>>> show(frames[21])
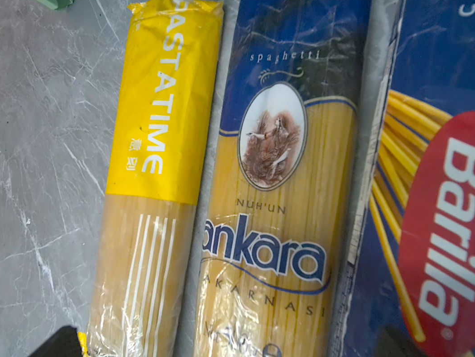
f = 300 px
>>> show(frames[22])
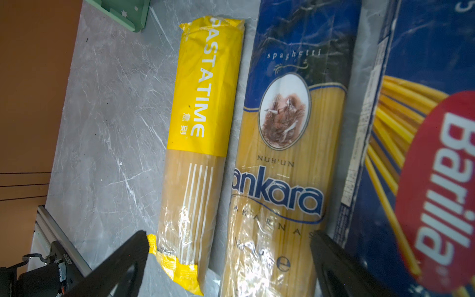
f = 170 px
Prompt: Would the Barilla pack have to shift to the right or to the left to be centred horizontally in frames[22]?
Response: left

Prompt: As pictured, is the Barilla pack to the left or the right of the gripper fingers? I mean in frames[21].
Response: right

